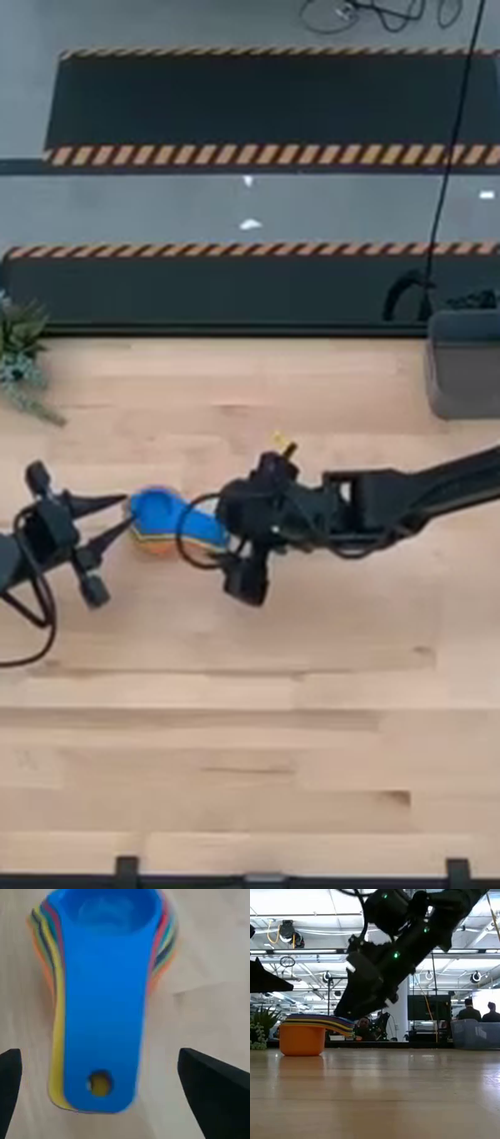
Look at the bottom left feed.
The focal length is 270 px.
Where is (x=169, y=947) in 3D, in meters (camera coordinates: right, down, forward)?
(0.023, -0.036, 0.150)

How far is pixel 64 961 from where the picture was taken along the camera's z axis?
0.12 m

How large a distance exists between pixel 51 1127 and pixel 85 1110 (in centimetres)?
5.6

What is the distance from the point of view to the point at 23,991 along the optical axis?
0.617ft

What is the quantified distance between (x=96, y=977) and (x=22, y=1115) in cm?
9.5

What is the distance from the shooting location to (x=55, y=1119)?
0.15m

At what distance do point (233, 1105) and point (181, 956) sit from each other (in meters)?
0.16

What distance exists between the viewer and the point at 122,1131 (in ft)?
0.52

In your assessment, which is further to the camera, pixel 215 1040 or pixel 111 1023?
pixel 215 1040

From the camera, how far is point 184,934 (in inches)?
9.21

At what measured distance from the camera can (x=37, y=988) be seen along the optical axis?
191 mm

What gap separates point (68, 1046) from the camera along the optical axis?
0.367ft

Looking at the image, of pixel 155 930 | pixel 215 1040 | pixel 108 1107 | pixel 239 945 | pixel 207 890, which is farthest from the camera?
pixel 207 890

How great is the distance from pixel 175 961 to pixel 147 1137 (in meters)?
0.13

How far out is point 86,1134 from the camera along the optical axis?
154 mm

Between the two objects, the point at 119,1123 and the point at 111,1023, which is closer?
the point at 111,1023

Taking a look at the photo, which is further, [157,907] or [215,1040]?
[215,1040]

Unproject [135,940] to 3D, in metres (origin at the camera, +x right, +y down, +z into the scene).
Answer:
(0.004, -0.035, 0.133)

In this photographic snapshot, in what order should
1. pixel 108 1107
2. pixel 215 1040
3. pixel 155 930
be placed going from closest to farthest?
pixel 108 1107, pixel 155 930, pixel 215 1040

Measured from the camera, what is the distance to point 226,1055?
7.50 inches

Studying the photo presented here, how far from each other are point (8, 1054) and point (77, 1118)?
0.267 ft

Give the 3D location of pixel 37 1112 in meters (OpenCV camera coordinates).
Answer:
(-0.052, 0.059, 0.154)

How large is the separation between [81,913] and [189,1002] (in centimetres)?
10.2
